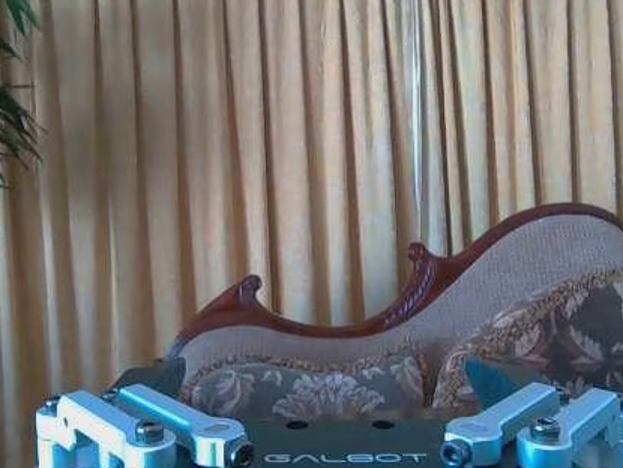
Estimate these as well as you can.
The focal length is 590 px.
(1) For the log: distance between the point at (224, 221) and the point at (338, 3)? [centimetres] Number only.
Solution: 104.7
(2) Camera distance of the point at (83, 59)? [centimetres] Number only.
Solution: 244.8
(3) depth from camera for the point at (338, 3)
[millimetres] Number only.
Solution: 2519
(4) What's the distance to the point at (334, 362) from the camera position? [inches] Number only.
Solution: 72.9
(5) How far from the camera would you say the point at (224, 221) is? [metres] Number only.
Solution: 2.506
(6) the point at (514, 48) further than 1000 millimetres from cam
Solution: Yes.
